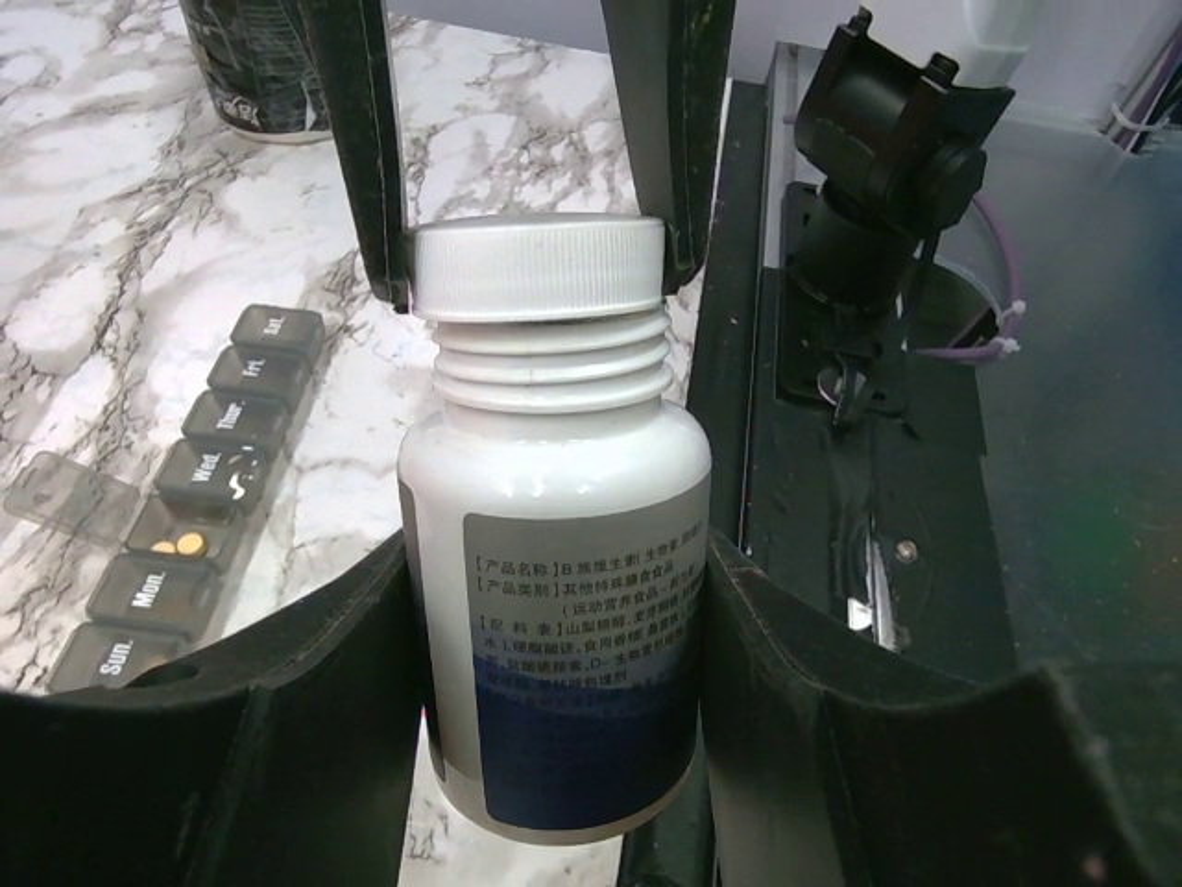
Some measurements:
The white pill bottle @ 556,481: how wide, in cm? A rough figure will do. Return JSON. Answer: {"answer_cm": 5}
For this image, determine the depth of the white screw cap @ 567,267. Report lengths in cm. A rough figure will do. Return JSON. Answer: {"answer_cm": 9}
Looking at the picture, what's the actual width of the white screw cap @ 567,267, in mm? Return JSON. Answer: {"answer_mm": 13}
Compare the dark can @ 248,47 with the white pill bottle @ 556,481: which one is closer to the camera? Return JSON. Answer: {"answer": "white pill bottle"}
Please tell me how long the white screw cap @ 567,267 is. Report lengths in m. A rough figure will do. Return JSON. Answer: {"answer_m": 0.03}
